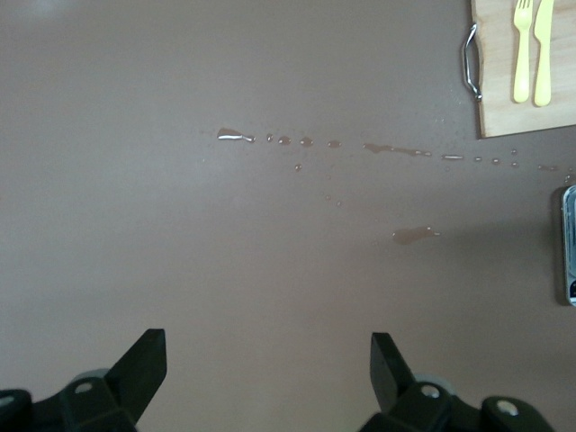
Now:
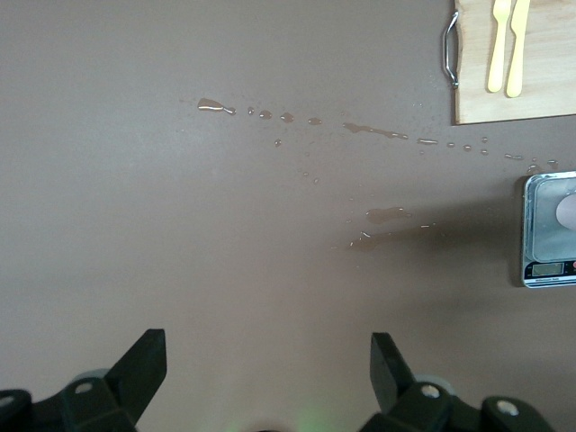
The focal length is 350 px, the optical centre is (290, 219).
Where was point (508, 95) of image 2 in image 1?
[537, 105]
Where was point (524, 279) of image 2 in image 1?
[570, 297]
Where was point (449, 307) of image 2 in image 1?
[487, 329]
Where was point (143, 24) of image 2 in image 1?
[163, 61]
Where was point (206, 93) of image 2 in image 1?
[225, 122]
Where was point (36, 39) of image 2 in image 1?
[66, 83]
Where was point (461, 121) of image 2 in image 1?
[487, 134]
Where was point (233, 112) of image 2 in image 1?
[252, 140]
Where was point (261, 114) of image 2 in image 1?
[280, 140]
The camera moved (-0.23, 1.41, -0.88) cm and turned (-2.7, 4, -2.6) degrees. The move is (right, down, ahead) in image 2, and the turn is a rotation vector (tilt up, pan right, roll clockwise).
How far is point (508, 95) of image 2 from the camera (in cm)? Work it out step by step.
In image 1: (537, 105)
Lens distortion: small
Corrected for the turn = (537, 105) rotated by (2.7, -4, 2.6) degrees = (511, 103)
Disparity in y = 103 - 95 = 8 px, too small to triangulate
Depth ≈ 56.3 cm
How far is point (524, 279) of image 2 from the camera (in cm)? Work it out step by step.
In image 1: (570, 297)
Lens distortion: small
Corrected for the turn = (570, 297) rotated by (2.7, -4, 2.6) degrees = (526, 288)
Disparity in y = 288 - 279 = 9 px, too small to triangulate
Depth ≈ 61.9 cm
